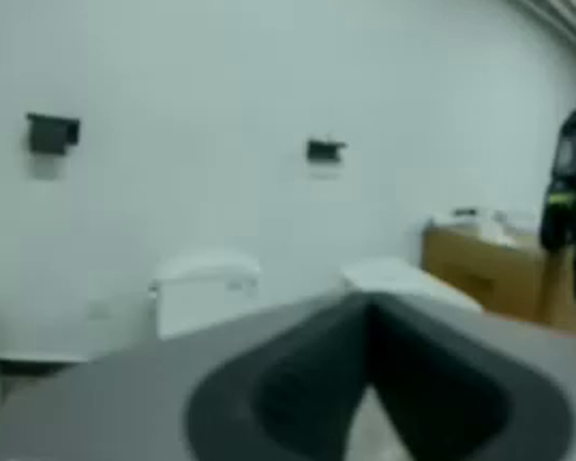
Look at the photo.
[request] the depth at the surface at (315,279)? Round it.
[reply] roughly 1.73 m
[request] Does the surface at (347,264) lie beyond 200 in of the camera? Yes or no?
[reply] no
